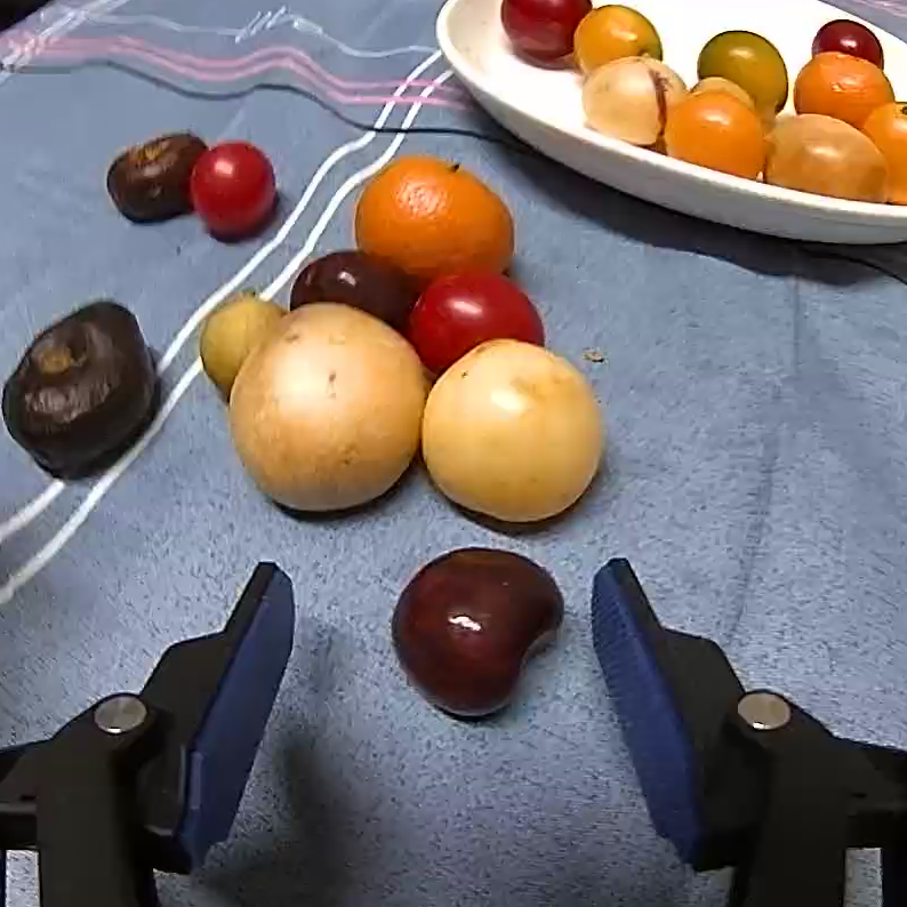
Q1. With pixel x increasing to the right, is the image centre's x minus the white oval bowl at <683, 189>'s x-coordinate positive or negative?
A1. negative

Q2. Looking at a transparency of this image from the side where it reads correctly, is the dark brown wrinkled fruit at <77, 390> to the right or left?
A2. left

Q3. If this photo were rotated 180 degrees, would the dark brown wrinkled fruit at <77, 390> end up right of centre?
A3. yes

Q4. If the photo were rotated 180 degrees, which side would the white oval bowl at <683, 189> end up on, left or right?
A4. left

